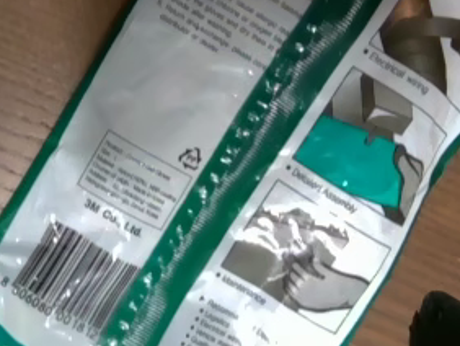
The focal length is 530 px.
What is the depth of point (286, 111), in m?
0.18
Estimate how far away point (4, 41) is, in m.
0.19
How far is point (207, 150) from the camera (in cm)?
18.7
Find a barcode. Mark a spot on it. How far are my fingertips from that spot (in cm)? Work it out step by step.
Where the fingertips would meet: at (184, 320), depth ≈ 9.5 cm
Barcode: at (72, 281), depth ≈ 19.1 cm
Forward = object depth - fingertip depth = 19.1 - 9.5 = 9.6 cm
Right of the fingertips ≈ -4.2 cm
Down from the fingertips ≈ 2.0 cm
Distance = √(forward² + right² + down²) = √(9.6² + (-4.2)² + 2.0²) = 10.7 cm
